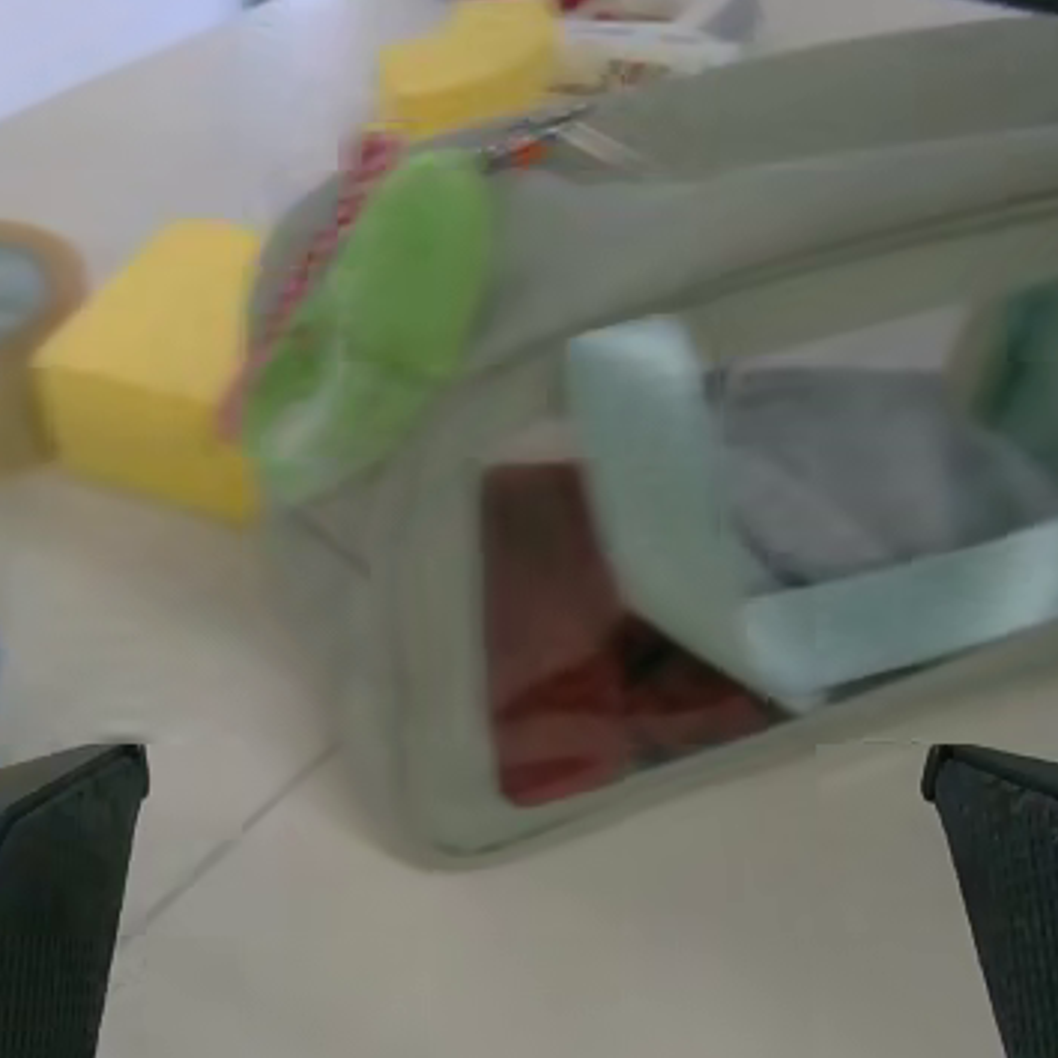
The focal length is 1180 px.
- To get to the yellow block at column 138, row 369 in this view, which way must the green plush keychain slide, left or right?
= left
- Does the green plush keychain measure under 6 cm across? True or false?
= True.
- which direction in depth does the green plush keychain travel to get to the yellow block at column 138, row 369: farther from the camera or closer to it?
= farther
